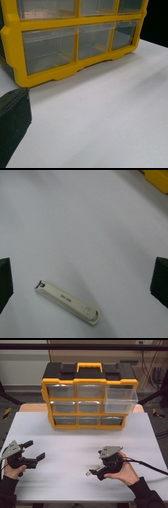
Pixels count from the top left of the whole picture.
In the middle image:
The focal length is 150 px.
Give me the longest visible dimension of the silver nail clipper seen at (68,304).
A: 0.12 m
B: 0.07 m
B: 0.07 m
